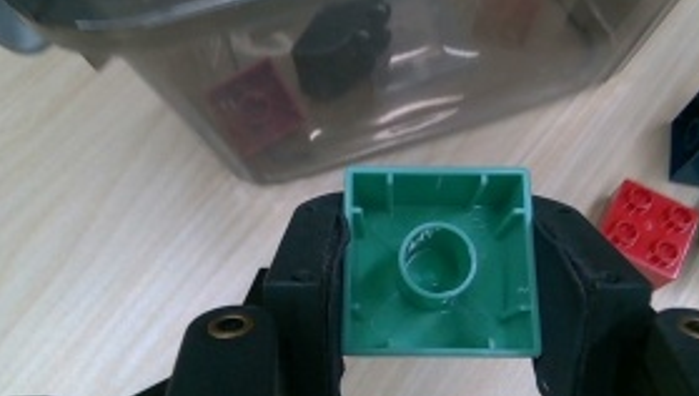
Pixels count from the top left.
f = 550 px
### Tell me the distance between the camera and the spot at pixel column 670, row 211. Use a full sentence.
Measured from the camera, the spot at pixel column 670, row 211 is 7.9 inches away.

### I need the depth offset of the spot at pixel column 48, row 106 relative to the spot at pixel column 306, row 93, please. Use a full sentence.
The spot at pixel column 48, row 106 is more remote from the camera than the spot at pixel column 306, row 93 by 3.8 inches.

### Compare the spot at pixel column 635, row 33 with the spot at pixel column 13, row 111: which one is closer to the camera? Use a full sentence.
In the comparison between the spot at pixel column 635, row 33 and the spot at pixel column 13, row 111, the closer to the camera is the spot at pixel column 635, row 33.

